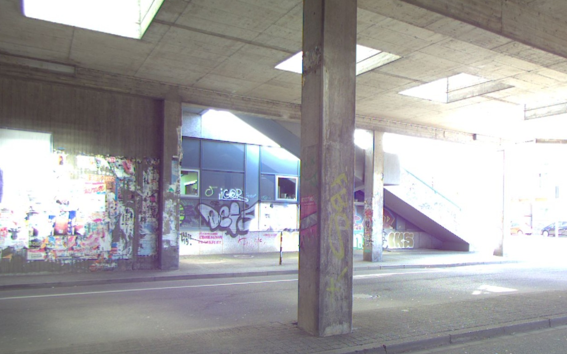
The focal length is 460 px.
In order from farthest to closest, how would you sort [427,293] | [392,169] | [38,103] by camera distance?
[392,169]
[38,103]
[427,293]

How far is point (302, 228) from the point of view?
5.38 meters

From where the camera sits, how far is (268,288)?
9224 mm

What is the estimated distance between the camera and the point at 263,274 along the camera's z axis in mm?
11545

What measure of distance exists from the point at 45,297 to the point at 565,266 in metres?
14.2

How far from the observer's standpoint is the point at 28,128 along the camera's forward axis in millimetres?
11447

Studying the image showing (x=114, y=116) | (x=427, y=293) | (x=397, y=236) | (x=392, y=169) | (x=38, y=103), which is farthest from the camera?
(x=397, y=236)

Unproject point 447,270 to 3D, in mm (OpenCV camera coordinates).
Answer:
(4692, 2563, 12519)

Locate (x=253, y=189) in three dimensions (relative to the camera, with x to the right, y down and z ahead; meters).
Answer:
(-1.11, 0.47, 17.65)

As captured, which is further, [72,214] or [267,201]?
[267,201]

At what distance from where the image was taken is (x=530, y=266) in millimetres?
13619

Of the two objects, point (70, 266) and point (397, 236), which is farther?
point (397, 236)

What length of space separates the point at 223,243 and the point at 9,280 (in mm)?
7891

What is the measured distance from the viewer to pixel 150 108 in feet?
41.9

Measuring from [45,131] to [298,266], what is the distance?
8.74m

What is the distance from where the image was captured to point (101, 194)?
1205 cm

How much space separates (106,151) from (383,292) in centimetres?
790

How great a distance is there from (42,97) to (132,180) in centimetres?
275

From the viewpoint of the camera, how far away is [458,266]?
45.6ft

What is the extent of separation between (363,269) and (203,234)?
6.48 m

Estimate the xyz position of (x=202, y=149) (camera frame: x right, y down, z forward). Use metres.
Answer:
(-2.88, -0.95, 16.86)

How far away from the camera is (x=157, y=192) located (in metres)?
12.5

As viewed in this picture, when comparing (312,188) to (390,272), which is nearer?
(312,188)
